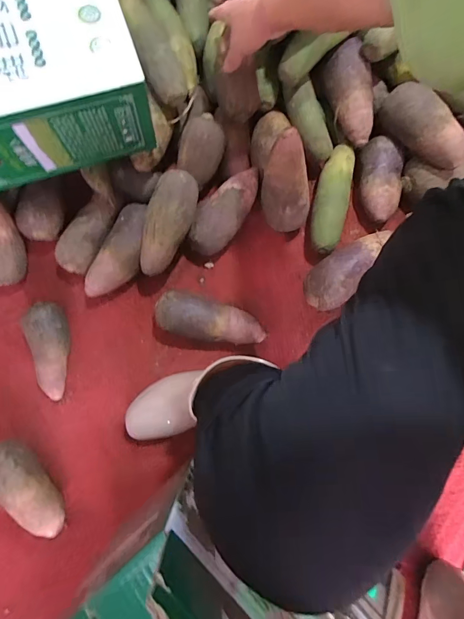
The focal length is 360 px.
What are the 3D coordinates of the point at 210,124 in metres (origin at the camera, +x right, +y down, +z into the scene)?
(-0.036, -0.305, 0.591)

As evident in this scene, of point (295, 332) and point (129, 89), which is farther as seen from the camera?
point (295, 332)

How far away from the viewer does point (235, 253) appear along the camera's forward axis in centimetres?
66.8

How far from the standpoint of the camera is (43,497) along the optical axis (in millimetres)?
516

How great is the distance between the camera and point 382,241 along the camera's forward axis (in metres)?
0.592

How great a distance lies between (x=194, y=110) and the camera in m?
0.604

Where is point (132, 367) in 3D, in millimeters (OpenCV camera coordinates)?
(-172, 100, 625)

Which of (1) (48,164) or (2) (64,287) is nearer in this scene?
(1) (48,164)

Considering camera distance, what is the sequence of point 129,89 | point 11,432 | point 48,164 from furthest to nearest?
point 11,432, point 48,164, point 129,89

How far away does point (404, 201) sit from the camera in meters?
0.670

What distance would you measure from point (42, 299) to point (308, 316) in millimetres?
473

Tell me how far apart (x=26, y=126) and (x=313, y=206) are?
1.433ft

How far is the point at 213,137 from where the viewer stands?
0.598 m

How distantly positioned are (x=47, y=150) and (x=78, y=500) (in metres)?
0.523

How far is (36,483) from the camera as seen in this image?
52.5 centimetres

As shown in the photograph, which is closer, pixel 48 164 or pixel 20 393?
pixel 48 164

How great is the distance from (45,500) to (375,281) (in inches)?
20.98

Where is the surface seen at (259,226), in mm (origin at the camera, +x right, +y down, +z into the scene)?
(52, -155, 667)

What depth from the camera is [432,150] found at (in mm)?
589

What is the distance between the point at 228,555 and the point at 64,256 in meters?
0.530

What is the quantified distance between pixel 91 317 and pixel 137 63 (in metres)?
0.388

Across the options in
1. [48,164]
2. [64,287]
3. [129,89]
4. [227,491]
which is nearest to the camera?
[227,491]

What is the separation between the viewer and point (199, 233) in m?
0.597
